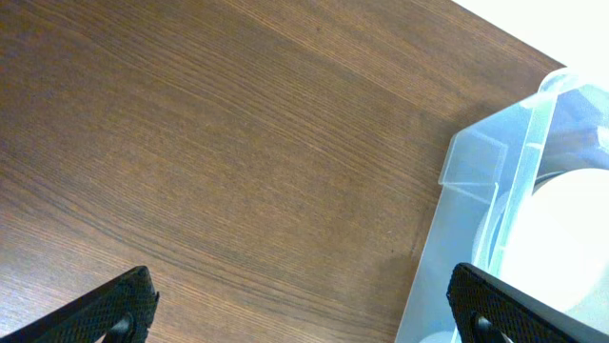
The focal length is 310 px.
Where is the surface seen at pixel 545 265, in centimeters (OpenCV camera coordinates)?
(26.9, 10.4, 34.2)

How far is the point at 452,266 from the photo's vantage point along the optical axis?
11.13 inches

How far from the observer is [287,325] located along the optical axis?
0.32m

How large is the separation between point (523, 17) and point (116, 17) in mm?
462

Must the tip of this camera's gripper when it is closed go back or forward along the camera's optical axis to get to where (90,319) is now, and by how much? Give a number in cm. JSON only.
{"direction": "back", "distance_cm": 2.7}

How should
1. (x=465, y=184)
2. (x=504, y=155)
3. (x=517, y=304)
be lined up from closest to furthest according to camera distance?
(x=517, y=304) < (x=504, y=155) < (x=465, y=184)

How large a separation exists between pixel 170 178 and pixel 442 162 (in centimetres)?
30.3

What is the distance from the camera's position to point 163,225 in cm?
30.6

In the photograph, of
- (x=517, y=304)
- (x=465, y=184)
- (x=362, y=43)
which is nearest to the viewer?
(x=517, y=304)

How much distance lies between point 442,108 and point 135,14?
35.5 centimetres

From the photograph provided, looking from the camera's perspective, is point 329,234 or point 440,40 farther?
point 440,40

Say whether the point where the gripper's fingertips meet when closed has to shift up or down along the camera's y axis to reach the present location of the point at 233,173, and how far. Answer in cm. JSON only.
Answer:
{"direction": "up", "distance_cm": 3.2}

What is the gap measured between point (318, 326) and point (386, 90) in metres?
0.27

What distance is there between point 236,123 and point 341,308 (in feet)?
0.74

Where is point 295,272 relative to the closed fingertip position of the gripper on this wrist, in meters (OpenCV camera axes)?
(-0.010, 0.070, 0.228)

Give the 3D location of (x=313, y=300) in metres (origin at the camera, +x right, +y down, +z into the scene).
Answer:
(0.008, 0.134, 0.324)

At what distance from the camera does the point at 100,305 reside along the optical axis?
71 millimetres

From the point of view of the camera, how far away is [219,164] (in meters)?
0.32

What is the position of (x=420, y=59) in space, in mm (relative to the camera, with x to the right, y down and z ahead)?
(137, -135, 369)

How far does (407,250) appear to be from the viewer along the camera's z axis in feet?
1.14

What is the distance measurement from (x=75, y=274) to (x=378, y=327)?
1.010ft

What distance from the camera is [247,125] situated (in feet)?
1.08

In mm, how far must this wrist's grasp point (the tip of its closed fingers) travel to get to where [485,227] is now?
212

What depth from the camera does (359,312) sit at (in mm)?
331

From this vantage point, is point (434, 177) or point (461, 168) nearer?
point (461, 168)

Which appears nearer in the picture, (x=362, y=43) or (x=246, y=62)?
(x=246, y=62)

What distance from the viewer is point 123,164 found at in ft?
1.00
